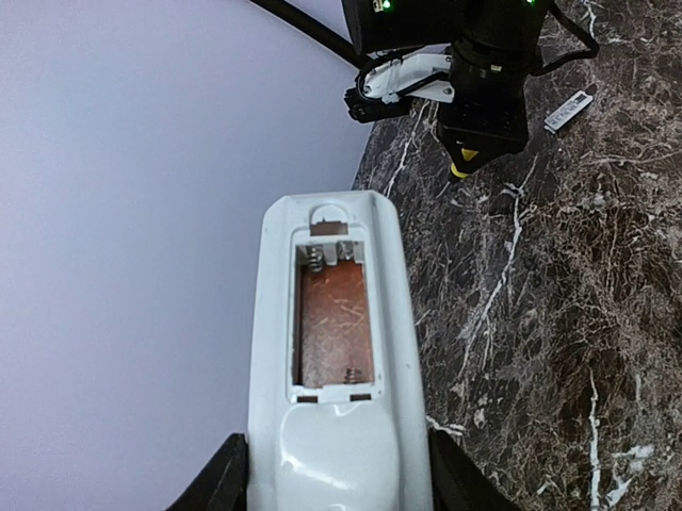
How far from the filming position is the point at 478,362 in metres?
0.286

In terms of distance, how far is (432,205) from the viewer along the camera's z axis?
0.441m

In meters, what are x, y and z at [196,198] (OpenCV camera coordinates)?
(-0.223, -0.096, 0.570)

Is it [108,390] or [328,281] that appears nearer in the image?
[328,281]

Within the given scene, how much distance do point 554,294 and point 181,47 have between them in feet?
2.330

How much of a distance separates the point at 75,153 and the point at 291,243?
0.561 m

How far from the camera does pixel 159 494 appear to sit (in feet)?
1.527

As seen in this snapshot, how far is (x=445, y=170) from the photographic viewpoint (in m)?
0.448

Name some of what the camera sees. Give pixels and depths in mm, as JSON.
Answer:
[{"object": "remote control", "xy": [395, 309], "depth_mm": 104}]

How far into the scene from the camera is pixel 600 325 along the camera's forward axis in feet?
0.676

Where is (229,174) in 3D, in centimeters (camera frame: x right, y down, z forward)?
(-17.7, -14.3, 60.3)

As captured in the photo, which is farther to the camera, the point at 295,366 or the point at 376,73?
the point at 376,73

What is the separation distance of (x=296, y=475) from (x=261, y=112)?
0.668 metres

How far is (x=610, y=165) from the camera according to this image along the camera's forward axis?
0.240 meters

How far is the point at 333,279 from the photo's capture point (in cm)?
11.4

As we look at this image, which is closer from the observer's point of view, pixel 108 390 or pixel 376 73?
pixel 376 73

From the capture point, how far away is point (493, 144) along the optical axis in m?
0.233

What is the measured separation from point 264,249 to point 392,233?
0.043 metres
